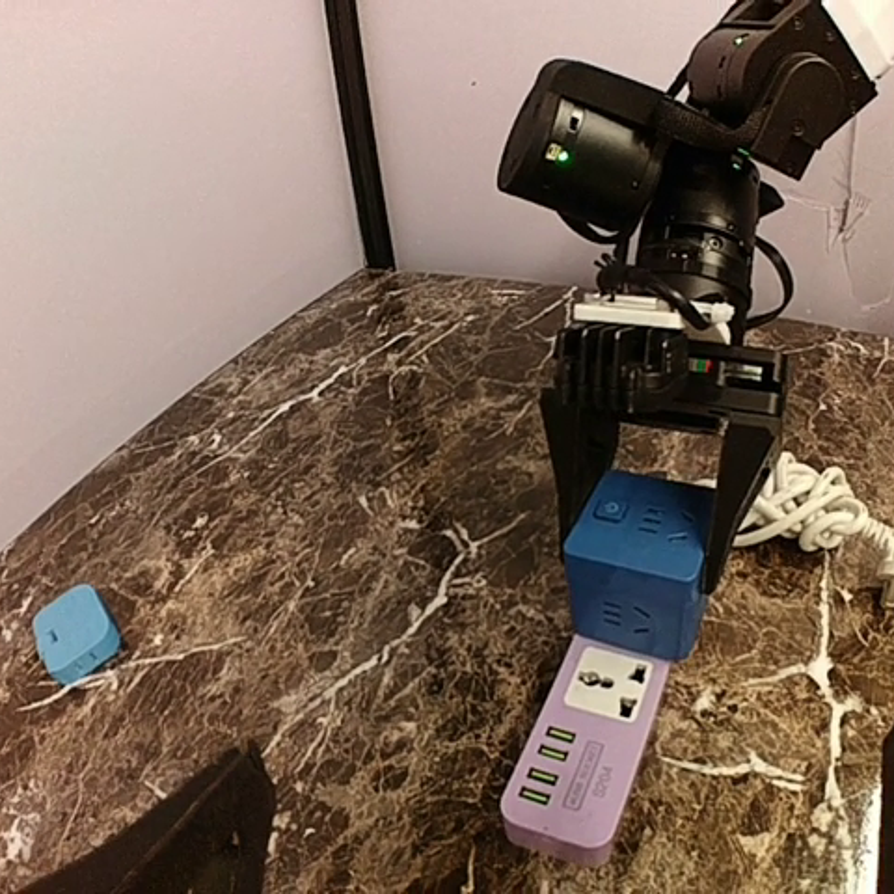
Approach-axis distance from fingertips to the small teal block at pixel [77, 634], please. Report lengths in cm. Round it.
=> 19
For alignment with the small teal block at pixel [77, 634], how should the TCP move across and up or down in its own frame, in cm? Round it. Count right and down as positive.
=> [-28, 15]
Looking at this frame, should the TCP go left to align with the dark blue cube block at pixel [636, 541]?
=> No
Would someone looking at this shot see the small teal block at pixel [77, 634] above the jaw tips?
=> Yes
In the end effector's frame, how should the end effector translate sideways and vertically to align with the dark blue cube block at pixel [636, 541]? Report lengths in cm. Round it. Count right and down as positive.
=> [5, 6]
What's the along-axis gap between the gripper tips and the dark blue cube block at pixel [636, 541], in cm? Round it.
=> 16
